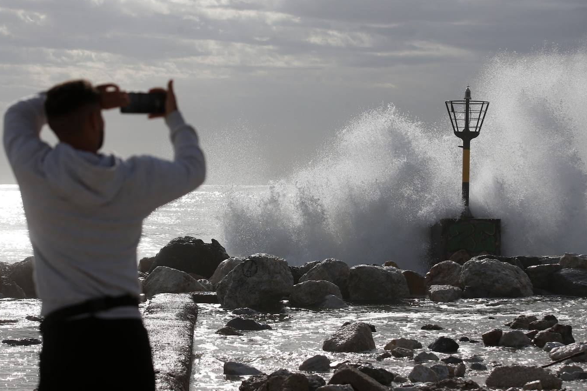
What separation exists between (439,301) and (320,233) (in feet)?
60.4

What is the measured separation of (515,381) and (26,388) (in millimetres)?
3184

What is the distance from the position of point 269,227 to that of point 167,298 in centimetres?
2429

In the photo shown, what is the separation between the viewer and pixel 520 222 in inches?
1389

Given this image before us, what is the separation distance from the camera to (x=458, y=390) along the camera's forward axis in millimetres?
9335

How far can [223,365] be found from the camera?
1121 centimetres

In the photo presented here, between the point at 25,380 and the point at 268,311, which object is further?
the point at 268,311

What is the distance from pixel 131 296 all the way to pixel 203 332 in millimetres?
10098

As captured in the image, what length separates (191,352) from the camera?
11.3 meters

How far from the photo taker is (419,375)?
33.3ft

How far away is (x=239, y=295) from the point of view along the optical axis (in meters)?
18.0

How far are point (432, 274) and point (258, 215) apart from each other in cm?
2024

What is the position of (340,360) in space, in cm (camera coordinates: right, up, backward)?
(36, -127, -1156)

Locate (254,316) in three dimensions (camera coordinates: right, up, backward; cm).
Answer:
(-43, -134, -1666)

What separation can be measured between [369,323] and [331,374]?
521 cm

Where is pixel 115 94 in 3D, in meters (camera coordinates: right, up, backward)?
(-0.49, 0.28, -4.15)

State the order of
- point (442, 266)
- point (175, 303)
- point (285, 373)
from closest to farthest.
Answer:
1. point (285, 373)
2. point (175, 303)
3. point (442, 266)

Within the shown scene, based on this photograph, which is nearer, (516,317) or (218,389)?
(218,389)

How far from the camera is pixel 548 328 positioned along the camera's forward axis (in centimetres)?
1342

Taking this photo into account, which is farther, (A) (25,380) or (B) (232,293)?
(B) (232,293)

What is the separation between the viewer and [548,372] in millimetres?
9788

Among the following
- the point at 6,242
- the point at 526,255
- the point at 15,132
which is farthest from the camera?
the point at 6,242

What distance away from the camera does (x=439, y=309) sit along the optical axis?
17937mm
